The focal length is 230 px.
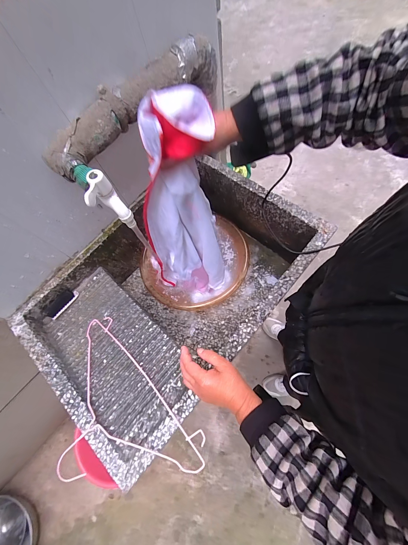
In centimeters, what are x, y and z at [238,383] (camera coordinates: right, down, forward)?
(5.4, 17.5, 36.7)

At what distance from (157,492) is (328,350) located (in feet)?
4.019

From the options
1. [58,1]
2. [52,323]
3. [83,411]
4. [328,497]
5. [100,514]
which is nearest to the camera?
[328,497]

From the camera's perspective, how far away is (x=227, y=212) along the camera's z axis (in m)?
0.791

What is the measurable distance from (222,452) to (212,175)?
3.904 feet

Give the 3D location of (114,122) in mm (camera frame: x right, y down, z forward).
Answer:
(-160, -269, 419)

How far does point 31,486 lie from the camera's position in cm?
108.5

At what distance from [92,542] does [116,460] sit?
1066mm

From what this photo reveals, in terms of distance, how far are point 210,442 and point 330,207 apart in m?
1.509

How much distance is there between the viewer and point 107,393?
481 mm

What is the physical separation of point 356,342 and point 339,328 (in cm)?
3.0

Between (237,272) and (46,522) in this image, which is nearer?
(237,272)

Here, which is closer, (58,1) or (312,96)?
(312,96)

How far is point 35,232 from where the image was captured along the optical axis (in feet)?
1.594

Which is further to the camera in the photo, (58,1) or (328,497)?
(58,1)

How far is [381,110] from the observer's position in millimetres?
266

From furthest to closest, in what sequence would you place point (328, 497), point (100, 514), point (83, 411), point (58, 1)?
point (100, 514)
point (83, 411)
point (58, 1)
point (328, 497)

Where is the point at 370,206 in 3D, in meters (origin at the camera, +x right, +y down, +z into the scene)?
(1.019, -0.403, 1.424)

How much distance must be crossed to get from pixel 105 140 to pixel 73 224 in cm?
21.5

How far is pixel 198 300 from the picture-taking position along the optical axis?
2.222ft

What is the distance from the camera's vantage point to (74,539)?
101.7 centimetres

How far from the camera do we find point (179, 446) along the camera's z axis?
3.577 ft

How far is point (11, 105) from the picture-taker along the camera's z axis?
1.175 feet
